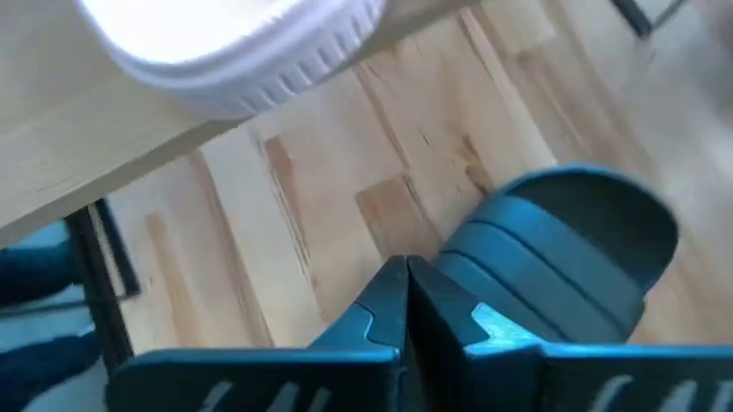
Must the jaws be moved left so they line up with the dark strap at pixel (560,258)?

no

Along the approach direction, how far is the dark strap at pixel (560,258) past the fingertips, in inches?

2.6 inches

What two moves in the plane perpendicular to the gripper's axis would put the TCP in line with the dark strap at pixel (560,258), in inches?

right 3.2 inches, down 1.2 inches

